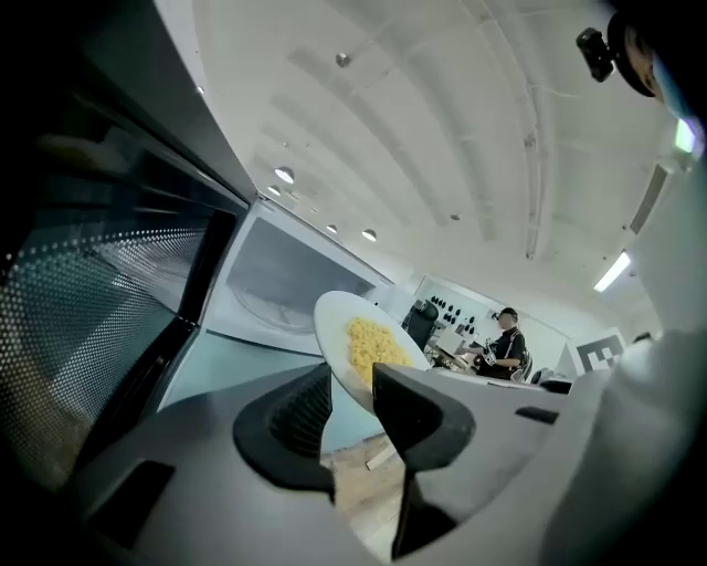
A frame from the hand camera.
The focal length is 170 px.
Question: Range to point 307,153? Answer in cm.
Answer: 392 cm

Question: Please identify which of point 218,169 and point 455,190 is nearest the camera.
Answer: point 218,169

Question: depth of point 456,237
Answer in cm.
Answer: 468 cm

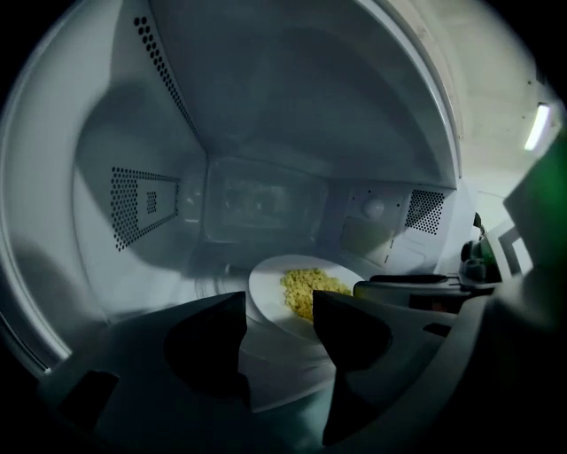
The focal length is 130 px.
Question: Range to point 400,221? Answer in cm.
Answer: 17 cm

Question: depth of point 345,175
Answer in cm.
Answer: 24 cm

